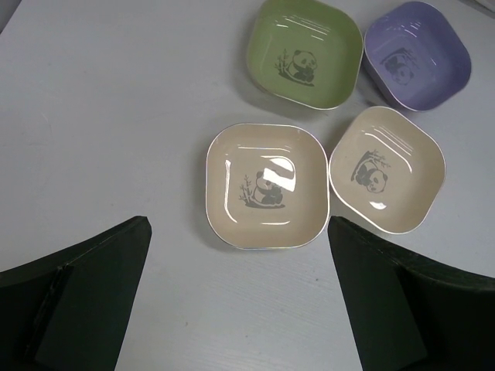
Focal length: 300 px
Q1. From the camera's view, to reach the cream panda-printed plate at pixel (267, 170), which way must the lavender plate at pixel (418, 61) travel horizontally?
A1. Left

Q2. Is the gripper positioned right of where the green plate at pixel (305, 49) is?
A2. No

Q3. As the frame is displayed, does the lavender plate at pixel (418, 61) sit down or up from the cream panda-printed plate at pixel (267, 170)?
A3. Up

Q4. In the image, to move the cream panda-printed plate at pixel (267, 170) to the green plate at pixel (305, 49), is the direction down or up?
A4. Up

